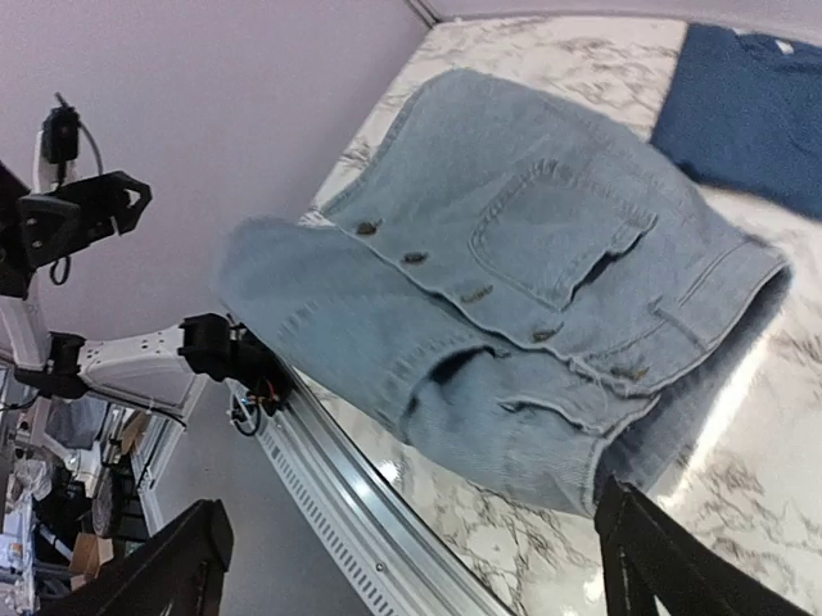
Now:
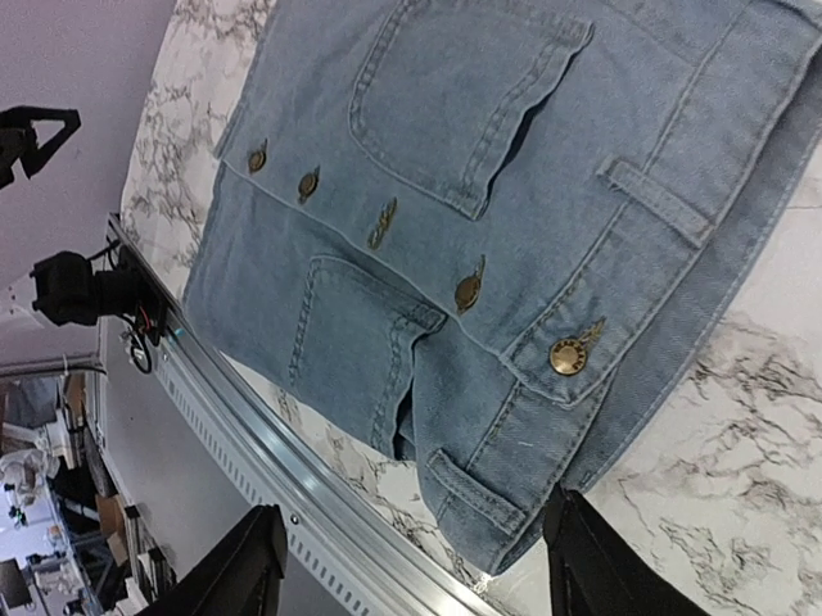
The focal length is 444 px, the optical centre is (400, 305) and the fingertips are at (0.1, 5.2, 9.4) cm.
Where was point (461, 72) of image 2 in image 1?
[564, 227]
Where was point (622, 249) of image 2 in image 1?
[661, 340]
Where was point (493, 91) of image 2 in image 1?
[585, 241]
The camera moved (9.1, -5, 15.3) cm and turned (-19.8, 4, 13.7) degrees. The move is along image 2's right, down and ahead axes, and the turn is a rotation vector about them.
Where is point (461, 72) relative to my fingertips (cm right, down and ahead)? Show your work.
In image 1: (564, 227)
Lens distortion: too large to triangulate
Estimated depth ≈ 22.4 cm
Right of the camera ≈ 3.4 cm
Down from the camera ≈ -13.1 cm
From the fingertips = (right, down, depth) − fingertips = (3.4, -13.1, 22.4) − (0.1, 5.2, 9.4) = (3.3, -18.3, 13.0) cm
If I closed now, would that point be between the fingertips? no
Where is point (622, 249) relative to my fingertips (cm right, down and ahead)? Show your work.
In image 1: (661, 340)
Lens distortion: too large to triangulate
Estimated depth ≈ 17.8 cm
Right of the camera ≈ 9.8 cm
Down from the camera ≈ -2.5 cm
From the fingertips = (right, down, depth) − fingertips = (9.8, -2.5, 17.8) − (0.1, 5.2, 9.4) = (9.7, -7.7, 8.4) cm
If I closed now, would that point be between the fingertips? no
